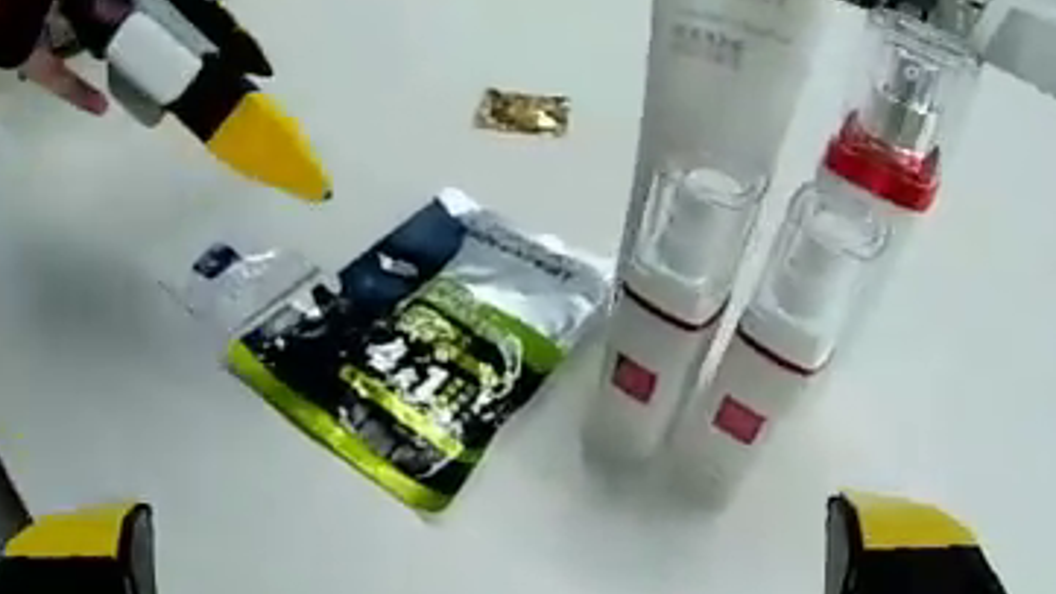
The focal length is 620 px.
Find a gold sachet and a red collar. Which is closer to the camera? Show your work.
Gold sachet: pixel (519, 112), depth: about 44.4 cm
Red collar: pixel (884, 165), depth: about 15.4 cm
Comparison: 15.4 < 44.4
Closer to the camera: red collar
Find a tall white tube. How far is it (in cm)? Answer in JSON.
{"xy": [735, 24], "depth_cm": 16.9}
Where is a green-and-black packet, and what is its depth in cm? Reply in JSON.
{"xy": [416, 352], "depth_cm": 25.4}
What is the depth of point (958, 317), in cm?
28.9
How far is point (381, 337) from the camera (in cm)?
26.0
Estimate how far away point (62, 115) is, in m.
0.43
